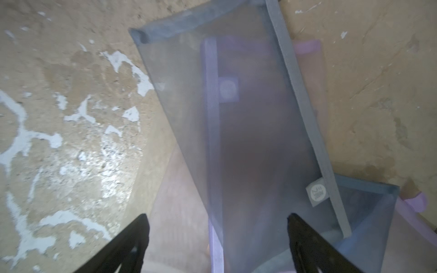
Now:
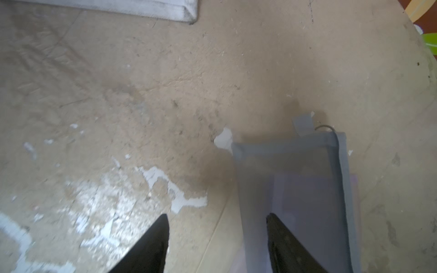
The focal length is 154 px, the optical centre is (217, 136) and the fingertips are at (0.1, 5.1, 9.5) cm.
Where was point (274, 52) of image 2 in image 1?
out of view
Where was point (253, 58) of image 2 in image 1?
out of view
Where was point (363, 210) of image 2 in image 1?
[358, 104]
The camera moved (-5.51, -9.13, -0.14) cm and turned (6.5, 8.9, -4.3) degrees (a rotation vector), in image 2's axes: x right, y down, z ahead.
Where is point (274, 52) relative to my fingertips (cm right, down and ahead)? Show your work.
Same point in image 1: out of view, so can't triangulate
Estimated depth ≈ 17.2 cm
Right of the camera ≈ 6.4 cm
Down from the camera ≈ -8.7 cm
Offset = (right, down, depth) - fingertips = (6.4, -8.7, 17.2) - (0.1, 5.1, 9.5) = (6.3, -13.8, 7.7) cm
Between the fingers? no
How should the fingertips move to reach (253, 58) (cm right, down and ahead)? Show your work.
Same point in image 1: out of view, so can't triangulate
Estimated depth ≈ 16.6 cm
Right of the camera ≈ 3.9 cm
Down from the camera ≈ -7.8 cm
Offset = (right, down, depth) - fingertips = (3.9, -7.8, 16.6) - (0.1, 5.1, 9.5) = (3.8, -12.9, 7.1) cm
Between the fingers? no
